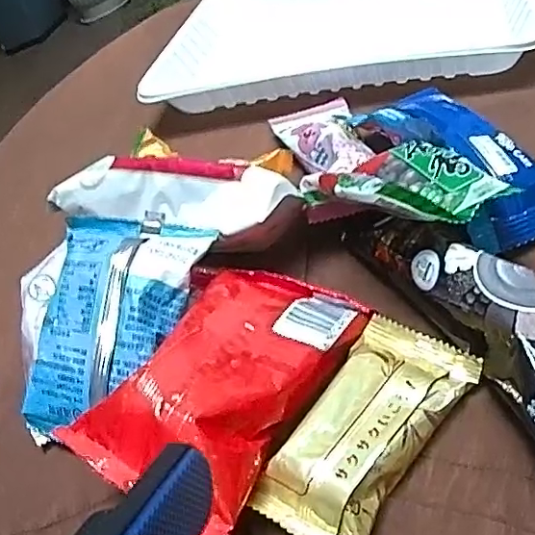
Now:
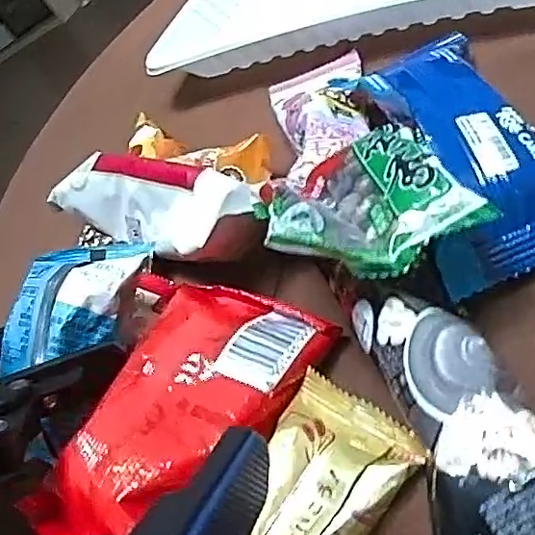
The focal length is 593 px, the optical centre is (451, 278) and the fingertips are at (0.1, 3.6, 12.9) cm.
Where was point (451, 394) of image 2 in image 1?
[516, 294]
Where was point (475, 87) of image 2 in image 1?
[475, 119]
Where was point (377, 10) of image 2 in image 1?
[356, 67]
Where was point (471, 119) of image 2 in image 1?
[480, 139]
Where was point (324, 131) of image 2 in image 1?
[350, 147]
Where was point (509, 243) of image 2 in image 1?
[513, 222]
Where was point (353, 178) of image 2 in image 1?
[397, 172]
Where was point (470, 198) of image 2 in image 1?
[497, 183]
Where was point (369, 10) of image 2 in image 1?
[349, 66]
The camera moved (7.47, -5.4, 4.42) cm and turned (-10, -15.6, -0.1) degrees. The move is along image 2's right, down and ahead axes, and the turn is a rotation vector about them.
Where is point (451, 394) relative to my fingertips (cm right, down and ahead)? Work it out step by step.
Match in image 1: (516, 294)
Lens distortion: small
Corrected for the turn = (516, 294) rotated by (10, 15.6, 0.1) degrees = (691, 187)
Disparity in x = 691 - 451 = 240 px
Pixels from centre = 691 - 451 = 240 px
Depth = (focal length * move right - pixels from centre * move ahead) / disparity = (593 * 7.47 - 240 * 4.42) / 240 = (4429.71 - 1060.8) / 240 = 3368.91 / 240 = 14.0 cm
Right of the camera = (x - centre x) * depth / focal length = (451 - 451) * 14.0 / 593 = 0.0 cm
Down from the camera = (y - centre y) * depth / focal length = (394 - 278) * 14.0 / 593 = 2.7 cm
Offset = (right, down, depth) - fingertips = (0.0, 2.7, 14.0) - (0.1, 3.6, 12.9) = (-0.1, -0.9, 1.1) cm
If I closed now, would that point be between the fingertips? maybe
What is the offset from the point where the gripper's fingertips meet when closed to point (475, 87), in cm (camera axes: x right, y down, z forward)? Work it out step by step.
Match in image 1: (475, 119)
Lens distortion: small
Corrected for the turn = (475, 119) rotated by (10, 15.6, 0.1) degrees = (651, -11)
Disparity in x = 651 - 475 = 176 px
Pixels from centre = 651 - 451 = 200 px
Depth = (focal length * move right - pixels from centre * move ahead) / disparity = (593 * 7.47 - 200 * 4.42) / 176 = (4429.71 - 884) / 176 = 3545.71 / 176 = 20.1 cm
Right of the camera ≈ 0.9 cm
Down from the camera ≈ -6.8 cm
Offset = (right, down, depth) - fingertips = (0.9, -6.8, 20.1) - (0.1, 3.6, 12.9) = (0.8, -10.4, 7.2) cm
If I closed now, would that point be between the fingertips? no
